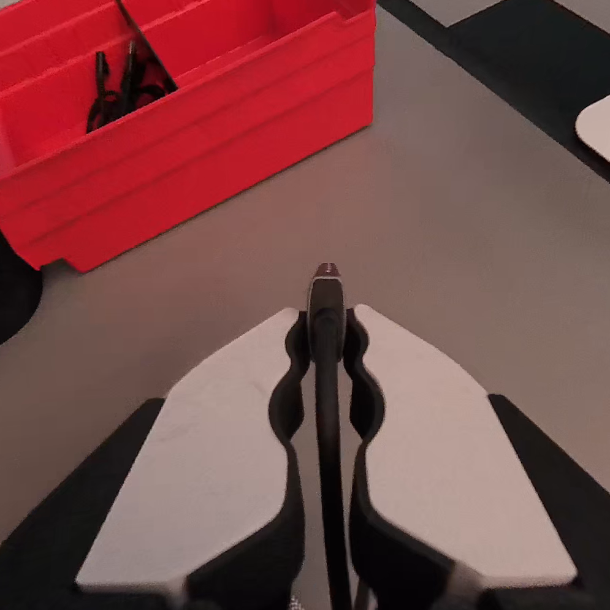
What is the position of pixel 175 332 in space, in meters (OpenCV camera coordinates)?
(-0.089, 0.021, 0.349)

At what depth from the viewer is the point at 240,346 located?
11.2 centimetres

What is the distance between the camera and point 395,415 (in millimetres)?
89

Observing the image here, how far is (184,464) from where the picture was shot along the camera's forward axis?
80 millimetres

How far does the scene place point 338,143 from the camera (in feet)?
1.379

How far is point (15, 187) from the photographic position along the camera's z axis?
318 millimetres

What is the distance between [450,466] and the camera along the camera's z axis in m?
0.077

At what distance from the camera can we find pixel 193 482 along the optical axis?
0.252 feet

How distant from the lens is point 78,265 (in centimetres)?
38.7

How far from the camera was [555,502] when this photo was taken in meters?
0.070

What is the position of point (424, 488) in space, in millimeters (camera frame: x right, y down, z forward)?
(19, 29, 73)
